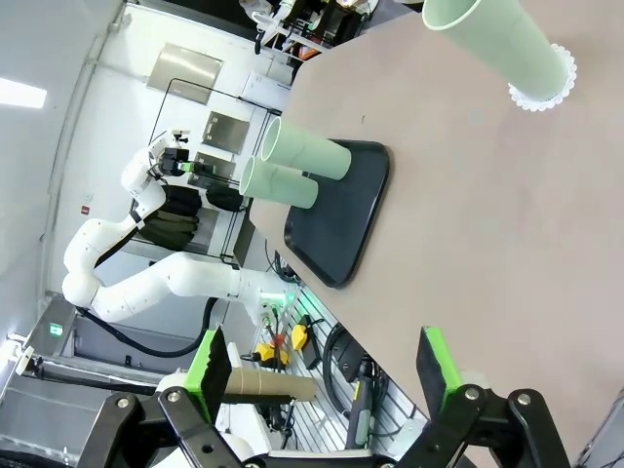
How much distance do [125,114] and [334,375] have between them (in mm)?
4039

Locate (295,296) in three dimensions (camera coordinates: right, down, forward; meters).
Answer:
(-0.057, 0.157, 1.077)

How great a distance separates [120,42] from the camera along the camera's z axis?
3235mm

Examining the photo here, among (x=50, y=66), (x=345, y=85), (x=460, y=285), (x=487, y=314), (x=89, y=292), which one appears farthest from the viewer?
(x=50, y=66)

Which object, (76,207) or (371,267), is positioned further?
(76,207)

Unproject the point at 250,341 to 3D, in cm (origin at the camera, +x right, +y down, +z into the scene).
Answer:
(-65.3, 97.3, 345.8)

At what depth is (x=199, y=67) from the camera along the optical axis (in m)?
3.72

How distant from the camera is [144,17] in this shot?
3.24 meters

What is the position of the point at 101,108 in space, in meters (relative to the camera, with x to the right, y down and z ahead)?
(-2.511, -1.623, 3.419)

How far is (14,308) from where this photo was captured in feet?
9.25

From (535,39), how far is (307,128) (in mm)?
724

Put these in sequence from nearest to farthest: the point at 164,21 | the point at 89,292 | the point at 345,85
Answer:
the point at 345,85
the point at 89,292
the point at 164,21

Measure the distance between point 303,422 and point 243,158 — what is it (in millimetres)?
3873

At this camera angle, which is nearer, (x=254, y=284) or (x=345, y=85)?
(x=345, y=85)

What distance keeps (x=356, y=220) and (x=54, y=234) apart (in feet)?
14.79

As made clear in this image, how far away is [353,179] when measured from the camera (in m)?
0.64

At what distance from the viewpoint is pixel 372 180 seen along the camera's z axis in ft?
1.92

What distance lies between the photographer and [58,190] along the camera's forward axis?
346.1 cm

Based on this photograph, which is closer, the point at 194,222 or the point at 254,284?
the point at 254,284

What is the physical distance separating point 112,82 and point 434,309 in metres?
4.38

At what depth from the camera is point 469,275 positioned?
1.222ft

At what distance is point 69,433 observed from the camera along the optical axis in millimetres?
2600

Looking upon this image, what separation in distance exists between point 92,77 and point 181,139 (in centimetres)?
355.1
